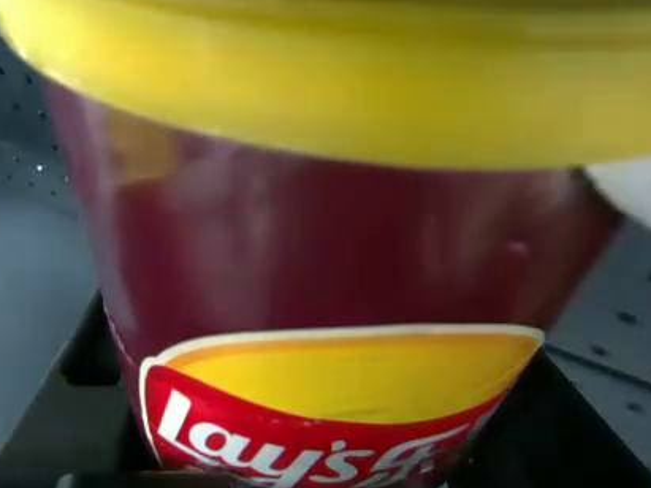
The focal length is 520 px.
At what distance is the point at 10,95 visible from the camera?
0.315m

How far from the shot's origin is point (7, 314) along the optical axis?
1.094ft

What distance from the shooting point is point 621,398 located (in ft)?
0.908

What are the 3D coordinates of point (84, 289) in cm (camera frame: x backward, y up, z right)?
(-34.9, -3.2, -17.2)

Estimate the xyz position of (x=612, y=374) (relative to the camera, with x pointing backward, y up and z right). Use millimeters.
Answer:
(-269, -63, 135)

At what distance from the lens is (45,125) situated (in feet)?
1.052

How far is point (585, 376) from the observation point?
27.9cm

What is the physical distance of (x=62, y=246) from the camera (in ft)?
1.235

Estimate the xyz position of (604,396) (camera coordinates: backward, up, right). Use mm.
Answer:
(-281, -77, 138)

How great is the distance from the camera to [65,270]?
36.1cm

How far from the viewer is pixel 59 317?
33.3cm

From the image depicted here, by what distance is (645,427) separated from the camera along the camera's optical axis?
28.4 centimetres
